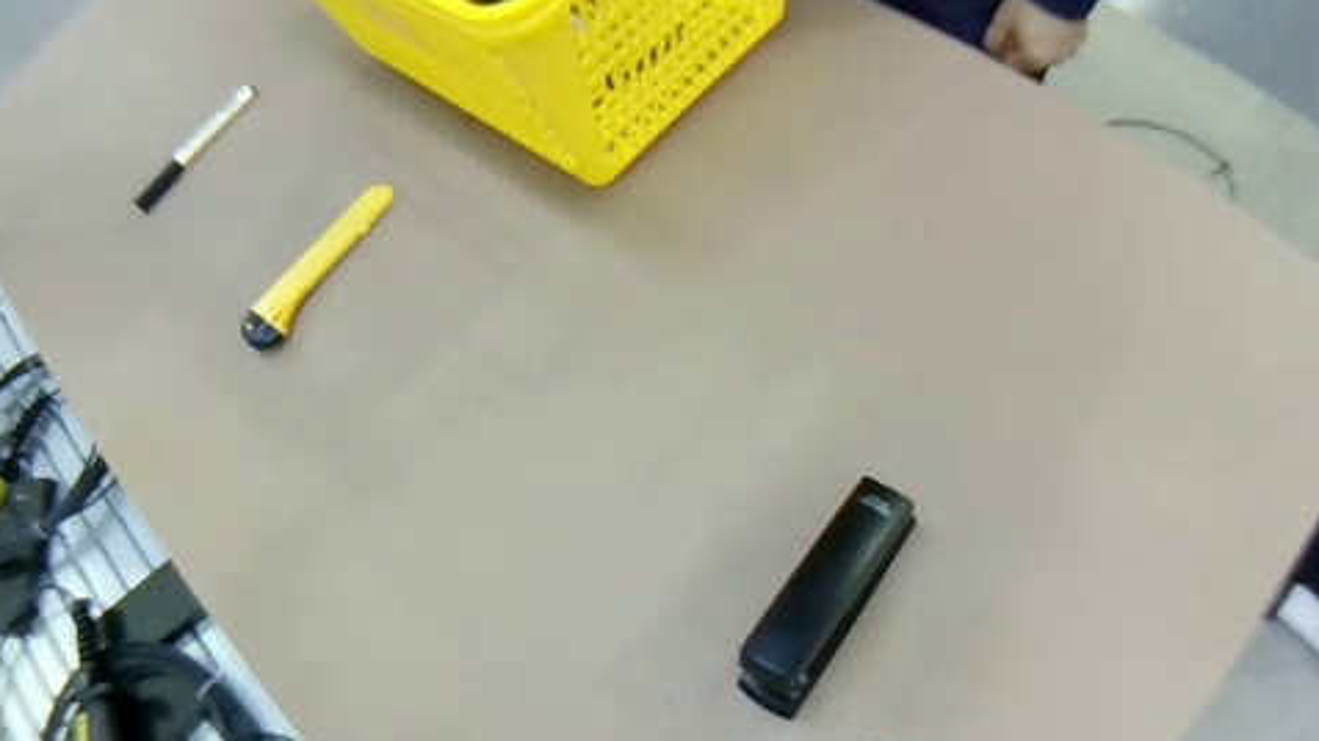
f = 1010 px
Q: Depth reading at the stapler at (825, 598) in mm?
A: 438 millimetres
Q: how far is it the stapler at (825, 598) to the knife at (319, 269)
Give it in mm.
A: 425 millimetres
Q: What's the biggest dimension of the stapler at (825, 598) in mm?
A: 117 millimetres
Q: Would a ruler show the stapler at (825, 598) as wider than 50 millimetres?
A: nope
